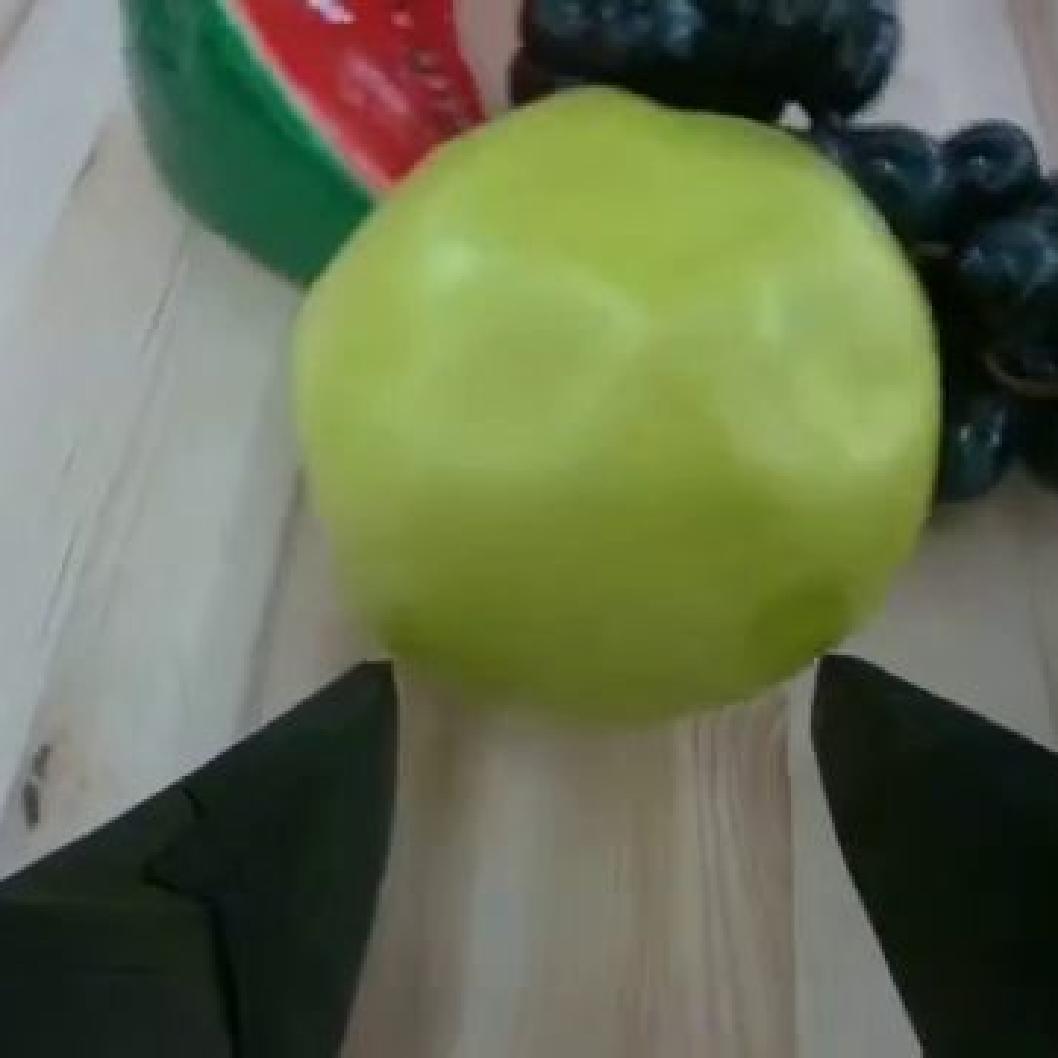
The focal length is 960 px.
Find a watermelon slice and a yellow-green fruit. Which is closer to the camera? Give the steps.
Watermelon slice: pixel (304, 107), depth: about 14.4 cm
Yellow-green fruit: pixel (618, 398), depth: about 8.4 cm
Depths: 8.4 < 14.4
Answer: yellow-green fruit
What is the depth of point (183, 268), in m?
0.166
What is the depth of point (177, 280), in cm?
16.4
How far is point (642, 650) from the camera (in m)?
0.094
